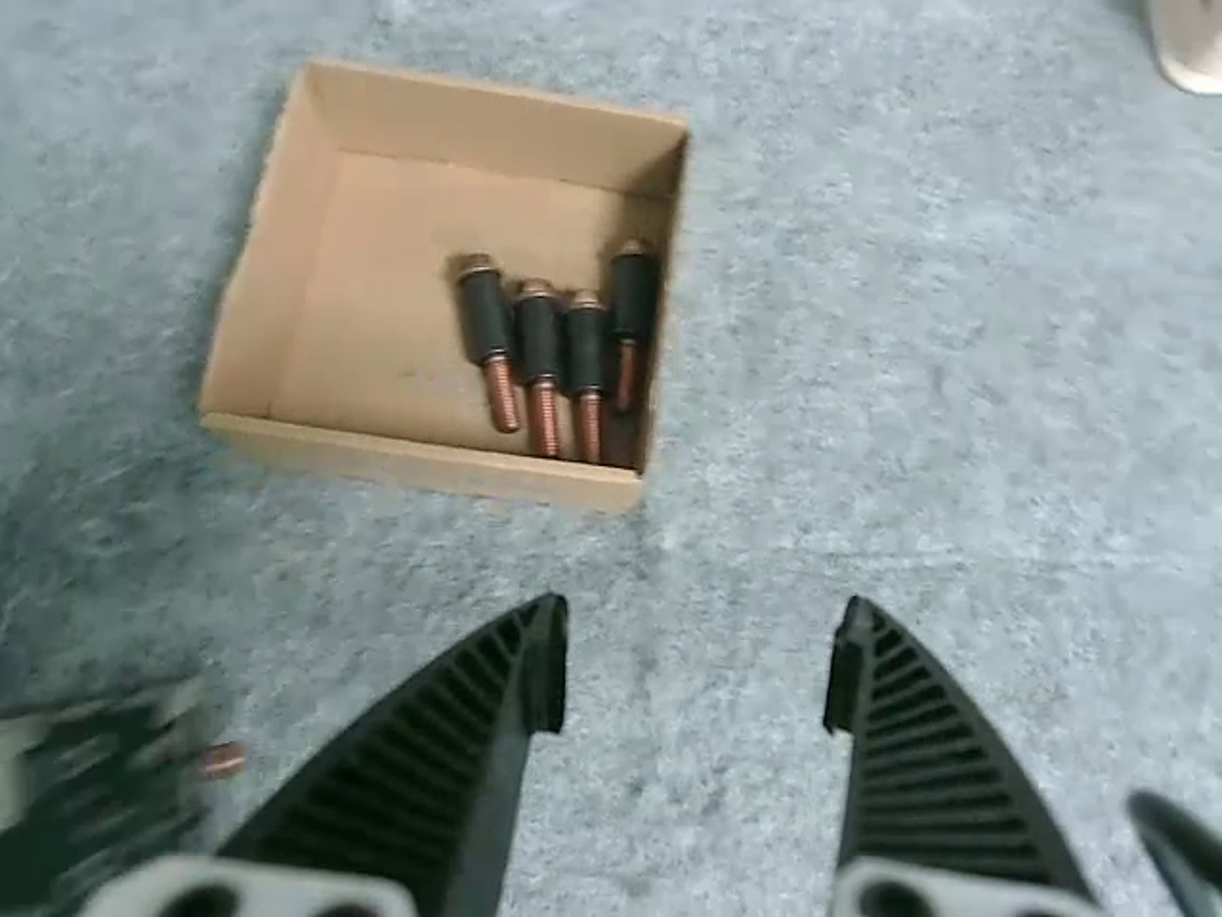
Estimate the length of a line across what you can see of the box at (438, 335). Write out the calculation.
True size ≈ 15.7 cm
Edges: (417, 484), (475, 85)
Size in the image = sqrt((475 - 417)^2 + (484 - 85)^2) = 403 px
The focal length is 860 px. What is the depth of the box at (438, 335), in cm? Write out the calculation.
Distance = focal length * true size / size in the image = 860 * 15.7 / 403 = 33.5 cm
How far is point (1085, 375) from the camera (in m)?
0.376
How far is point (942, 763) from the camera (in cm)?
9.3
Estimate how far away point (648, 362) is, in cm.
35.1
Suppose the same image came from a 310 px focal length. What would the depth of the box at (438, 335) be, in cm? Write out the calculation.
Distance = focal length * true size / size in the image = 310 * 15.7 / 403 = 12.1 cm
